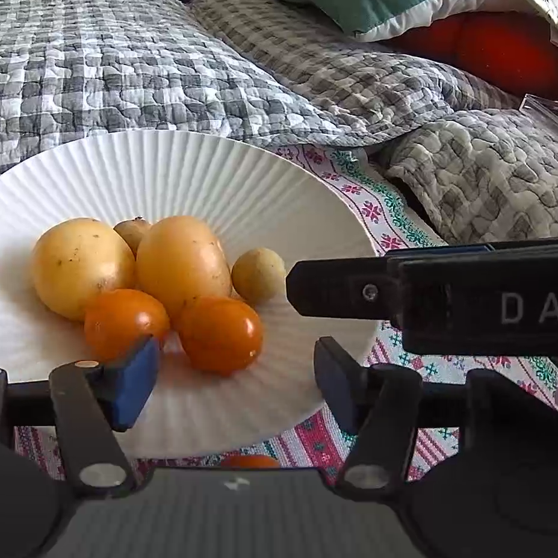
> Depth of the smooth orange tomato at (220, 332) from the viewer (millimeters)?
The camera is 168 mm from the smooth orange tomato at (220, 332).
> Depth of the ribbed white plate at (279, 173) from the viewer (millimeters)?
The camera is 271 mm from the ribbed white plate at (279, 173).
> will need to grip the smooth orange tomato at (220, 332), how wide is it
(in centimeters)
Approximately 3.3 cm.
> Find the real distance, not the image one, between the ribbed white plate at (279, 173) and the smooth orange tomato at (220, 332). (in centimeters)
Close to 13.2 cm.
